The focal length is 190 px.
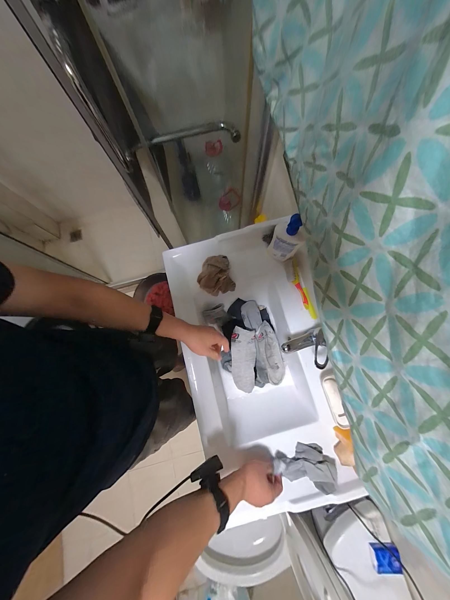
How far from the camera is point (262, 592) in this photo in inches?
39.62

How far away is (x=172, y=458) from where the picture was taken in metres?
1.34

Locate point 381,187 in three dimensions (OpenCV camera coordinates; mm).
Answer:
(115, -82, 142)

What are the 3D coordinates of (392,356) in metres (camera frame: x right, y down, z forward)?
(0.147, 0.049, 0.170)

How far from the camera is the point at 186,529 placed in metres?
0.33

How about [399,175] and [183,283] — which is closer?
[399,175]

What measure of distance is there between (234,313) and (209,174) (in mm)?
1073

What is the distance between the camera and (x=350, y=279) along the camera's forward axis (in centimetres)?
19.8

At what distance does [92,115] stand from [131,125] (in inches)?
6.19

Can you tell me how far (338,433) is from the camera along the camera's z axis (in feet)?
1.81

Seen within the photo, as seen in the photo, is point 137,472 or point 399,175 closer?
point 399,175

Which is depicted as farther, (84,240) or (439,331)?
(84,240)

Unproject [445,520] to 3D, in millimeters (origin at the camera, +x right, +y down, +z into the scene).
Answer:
(170, 170, 149)

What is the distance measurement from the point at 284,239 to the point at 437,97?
46.6 centimetres

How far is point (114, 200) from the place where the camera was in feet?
4.90

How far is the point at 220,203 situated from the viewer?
1209 millimetres

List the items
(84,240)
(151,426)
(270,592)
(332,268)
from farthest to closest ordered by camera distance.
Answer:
(84,240)
(270,592)
(151,426)
(332,268)

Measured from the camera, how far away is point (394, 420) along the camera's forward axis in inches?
6.85

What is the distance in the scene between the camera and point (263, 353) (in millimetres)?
683

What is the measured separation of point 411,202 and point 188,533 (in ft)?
1.77

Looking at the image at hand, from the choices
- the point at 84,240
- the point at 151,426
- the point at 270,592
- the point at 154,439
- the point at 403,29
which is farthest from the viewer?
the point at 84,240

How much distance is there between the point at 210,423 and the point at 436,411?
54.4 centimetres

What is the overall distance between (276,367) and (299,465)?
0.867 ft
